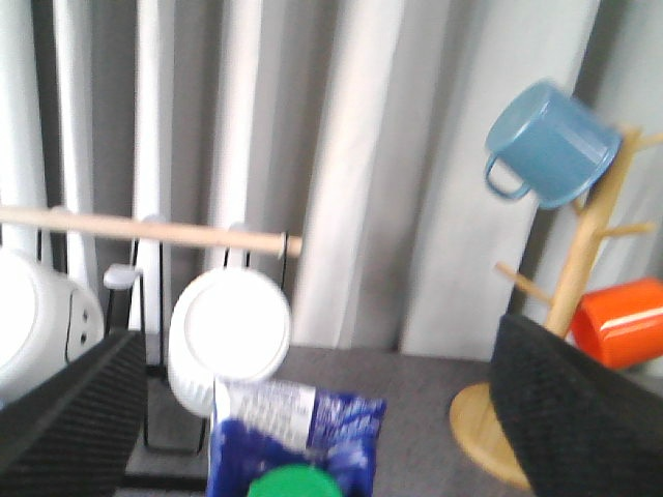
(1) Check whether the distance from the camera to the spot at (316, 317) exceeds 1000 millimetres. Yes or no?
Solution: No
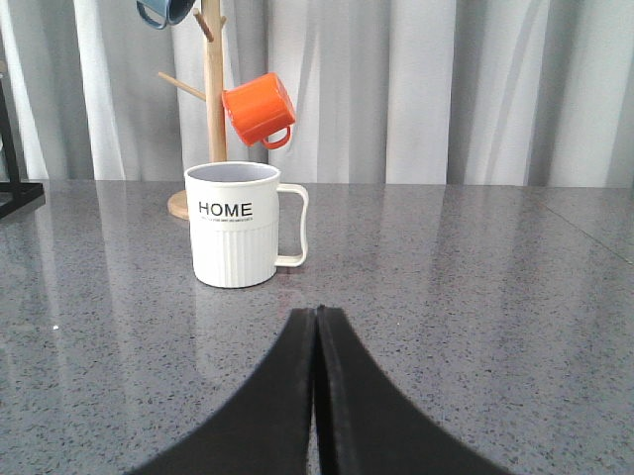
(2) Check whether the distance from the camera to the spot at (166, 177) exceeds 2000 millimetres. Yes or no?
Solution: No
